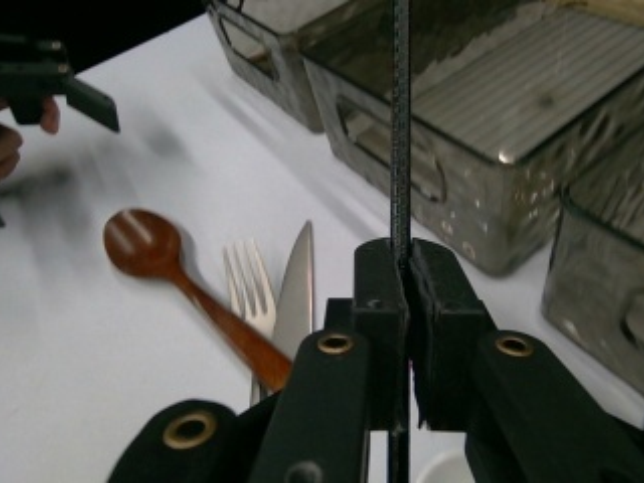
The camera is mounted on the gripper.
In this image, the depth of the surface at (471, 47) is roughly 32.4 centimetres.
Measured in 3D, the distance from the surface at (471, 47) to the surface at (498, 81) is 4.1 centimetres.
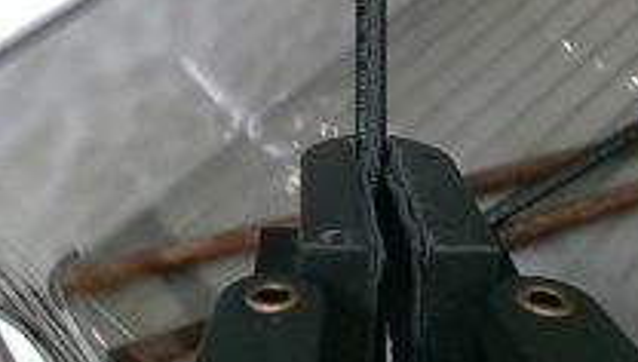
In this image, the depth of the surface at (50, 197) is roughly 17.9 centimetres.
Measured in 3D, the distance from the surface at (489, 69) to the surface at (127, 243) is 12.6 centimetres.
